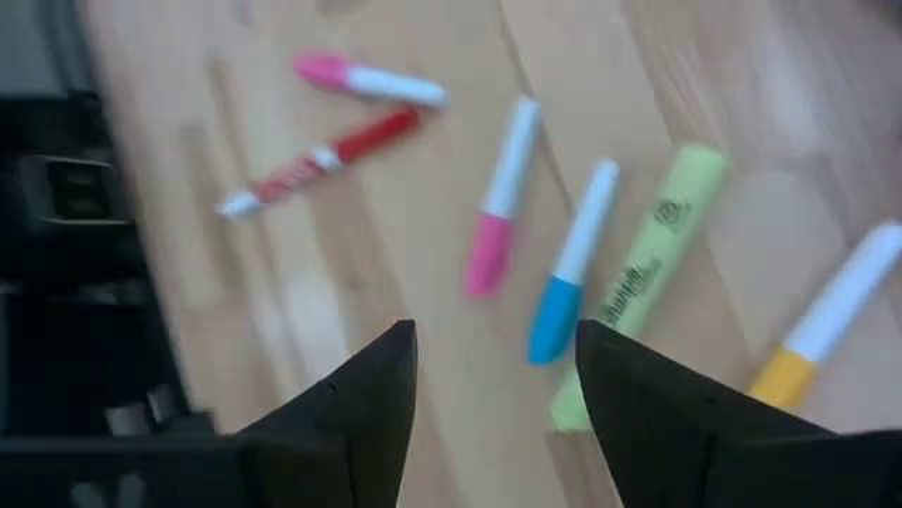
Along the line the hand is pointing, how far ahead of the fingertips does the orange-capped marker seen at (826, 318) lie in cm?

Roughly 3.8 cm ahead of the tips.

How far is the yellow-green highlighter in front of your fingers, counting only the gripper's forward direction in cm?

Approx. 6.2 cm.

The orange-capped marker seen at (826, 318) sideways from the fingers: how far in cm?

Roughly 11.4 cm right.

How far forward must the end effector still travel before its fingertips come level with the pink-capped marker seen at (499, 205) in cm?

9.1 cm ahead.

How much should the hand move in the plane normal to the approach direction to point right at the pink-capped marker seen at (499, 205) in cm?

The move is 0.9 cm right and 0.8 cm up.

Estimate how far the yellow-green highlighter sits to the left or right of the gripper tips. (Unit: cm)

6.1 cm right to line up with the yellow-green highlighter.

